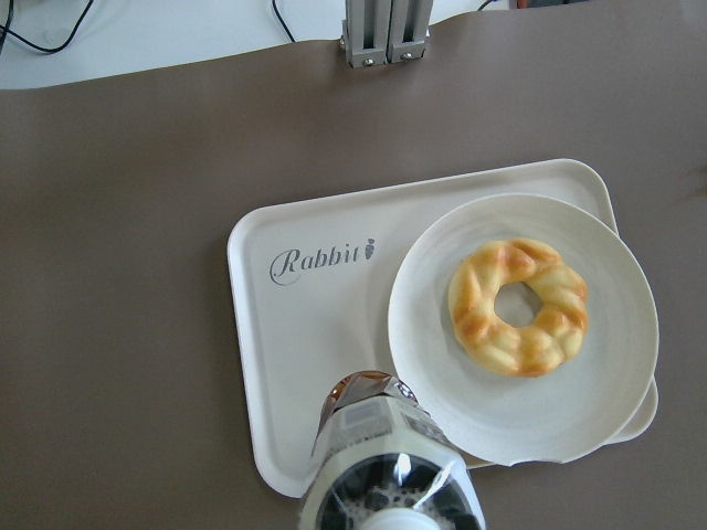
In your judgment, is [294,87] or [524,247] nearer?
[524,247]

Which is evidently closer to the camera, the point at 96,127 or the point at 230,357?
the point at 230,357

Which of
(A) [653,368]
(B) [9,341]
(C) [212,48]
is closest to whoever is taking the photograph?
(A) [653,368]

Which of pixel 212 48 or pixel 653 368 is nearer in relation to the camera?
pixel 653 368

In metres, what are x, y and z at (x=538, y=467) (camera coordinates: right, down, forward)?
(0.140, 0.156, 0.390)

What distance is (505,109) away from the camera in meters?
0.428

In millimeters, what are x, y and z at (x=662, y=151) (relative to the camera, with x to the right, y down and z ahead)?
(255, -93, 423)

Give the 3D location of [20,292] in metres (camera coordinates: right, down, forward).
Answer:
(-0.270, 0.023, 0.411)

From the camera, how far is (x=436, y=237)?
39.5 cm

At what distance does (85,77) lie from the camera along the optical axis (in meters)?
0.548

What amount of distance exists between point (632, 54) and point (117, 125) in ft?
1.448

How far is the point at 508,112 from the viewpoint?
428 millimetres

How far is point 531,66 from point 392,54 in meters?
0.120

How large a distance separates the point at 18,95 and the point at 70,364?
0.764 ft

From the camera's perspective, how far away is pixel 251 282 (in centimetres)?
40.8

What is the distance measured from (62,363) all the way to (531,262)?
1.222ft

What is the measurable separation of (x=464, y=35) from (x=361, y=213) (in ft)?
0.584

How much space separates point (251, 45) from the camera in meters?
0.553

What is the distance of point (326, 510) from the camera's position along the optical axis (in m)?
0.167

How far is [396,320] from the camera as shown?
1.267 ft

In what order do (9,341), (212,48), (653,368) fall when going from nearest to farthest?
1. (653,368)
2. (9,341)
3. (212,48)

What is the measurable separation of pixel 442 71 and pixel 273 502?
37.3cm

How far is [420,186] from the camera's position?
41.1 cm
